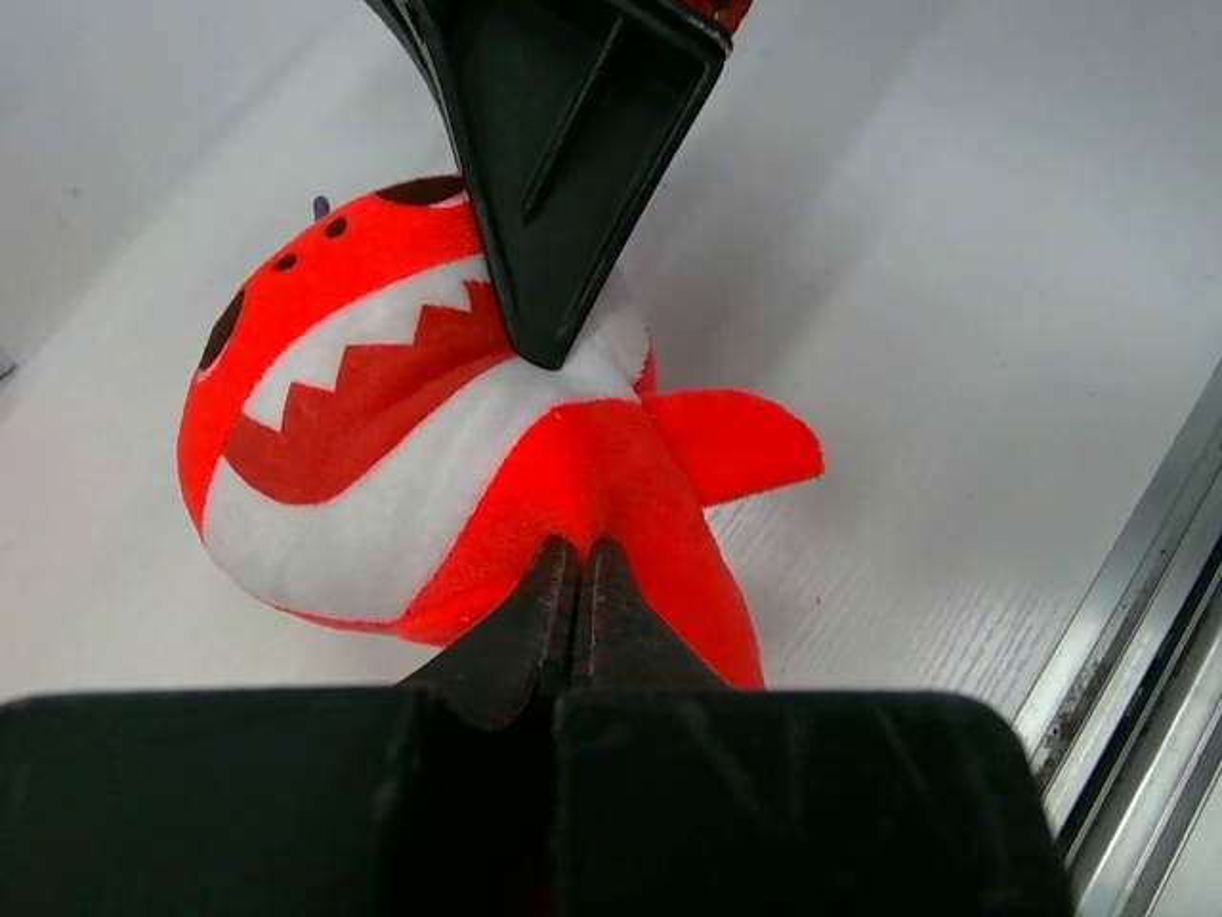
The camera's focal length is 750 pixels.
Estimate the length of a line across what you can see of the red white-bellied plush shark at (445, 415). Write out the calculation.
Physical size ≈ 13.3 cm
Endpoints: (205, 347), (736, 498)
Size in pixels = √((736 - 205)² + (498 - 347)²) = 552 px
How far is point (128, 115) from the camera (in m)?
0.405
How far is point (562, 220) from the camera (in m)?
0.175
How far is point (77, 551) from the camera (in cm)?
32.3
